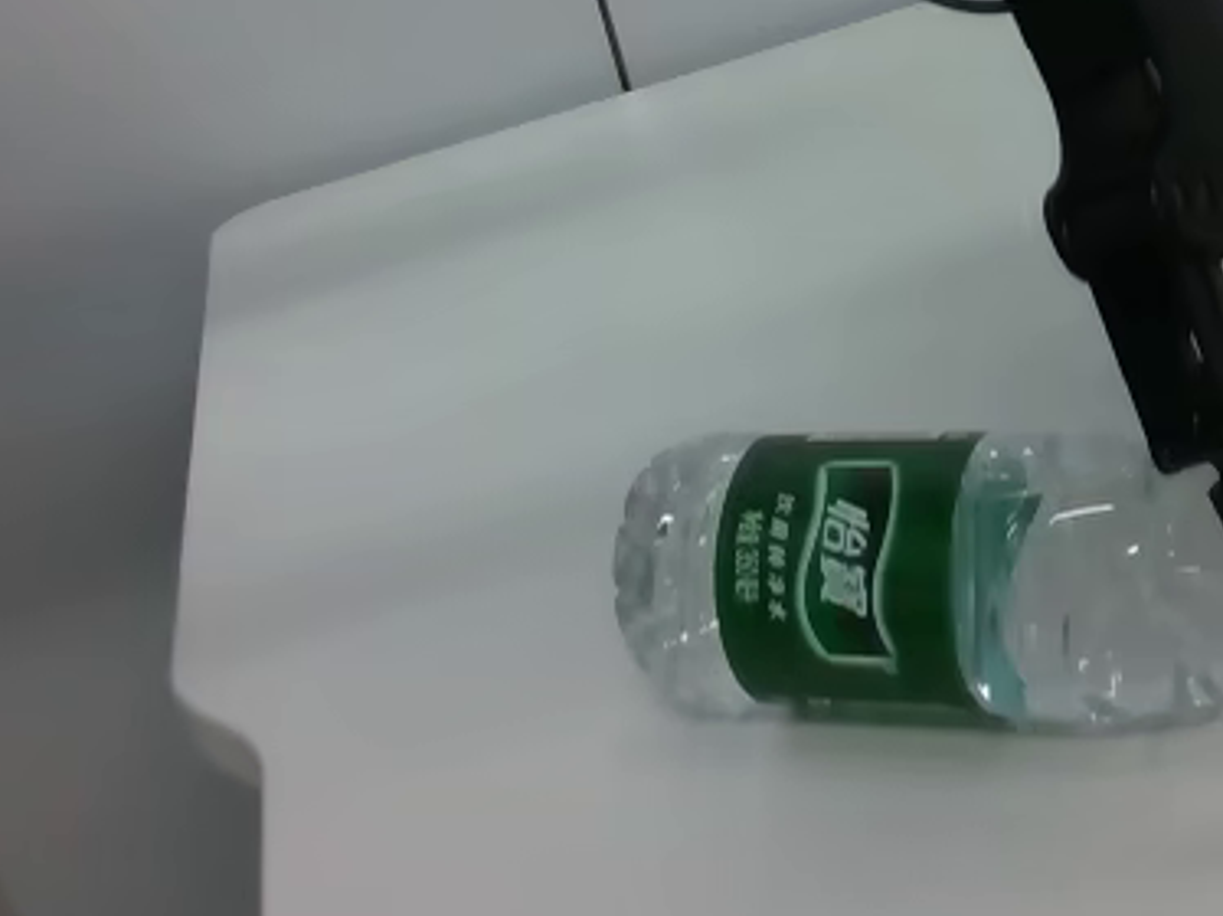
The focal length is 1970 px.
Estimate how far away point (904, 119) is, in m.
0.792
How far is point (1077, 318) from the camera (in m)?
0.595
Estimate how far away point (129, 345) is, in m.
0.885
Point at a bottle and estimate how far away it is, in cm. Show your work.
Pixel: (1041, 583)
Opposite edges: (1042, 728), (1050, 440)
Size in pixels = sqrt((1050 - 1042)^2 + (728 - 440)^2) = 288 px
Actual size ≈ 5.8 cm
Depth = focal length * actual size / size in pixels = 1970 * 5.8 / 288 = 39.7 cm
